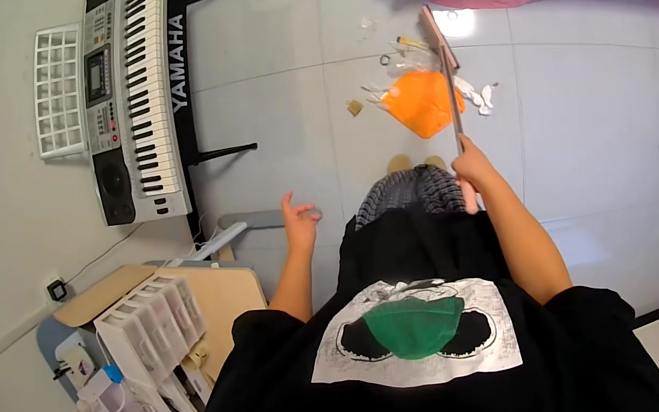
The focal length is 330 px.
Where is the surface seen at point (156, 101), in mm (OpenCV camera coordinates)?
(-529, -283, 849)

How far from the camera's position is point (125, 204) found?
0.95m

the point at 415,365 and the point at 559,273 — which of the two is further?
the point at 559,273

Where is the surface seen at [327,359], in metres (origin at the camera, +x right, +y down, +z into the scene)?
(-0.007, 0.128, 0.256)

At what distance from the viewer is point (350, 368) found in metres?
0.24

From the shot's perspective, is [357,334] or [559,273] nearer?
[357,334]

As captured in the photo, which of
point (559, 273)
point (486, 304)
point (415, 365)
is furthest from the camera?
point (559, 273)

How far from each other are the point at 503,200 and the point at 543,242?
9.2cm

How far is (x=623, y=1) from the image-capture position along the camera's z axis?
794mm

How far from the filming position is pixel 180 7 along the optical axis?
109.1 centimetres

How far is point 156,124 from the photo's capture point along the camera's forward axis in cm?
87.0

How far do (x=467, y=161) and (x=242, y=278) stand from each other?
63.2cm

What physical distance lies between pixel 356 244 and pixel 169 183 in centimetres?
61.7

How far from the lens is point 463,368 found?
212 millimetres

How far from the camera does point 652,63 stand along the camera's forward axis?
843 millimetres

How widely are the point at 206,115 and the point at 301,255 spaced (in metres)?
1.23

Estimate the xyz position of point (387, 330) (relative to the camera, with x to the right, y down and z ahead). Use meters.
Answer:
(0.046, 0.110, 0.274)

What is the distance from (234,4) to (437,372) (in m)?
1.72

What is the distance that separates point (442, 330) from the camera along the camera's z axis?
0.25 metres

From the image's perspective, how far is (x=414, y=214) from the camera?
1.959 feet

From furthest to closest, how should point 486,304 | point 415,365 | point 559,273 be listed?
1. point 559,273
2. point 486,304
3. point 415,365

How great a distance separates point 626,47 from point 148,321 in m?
2.00
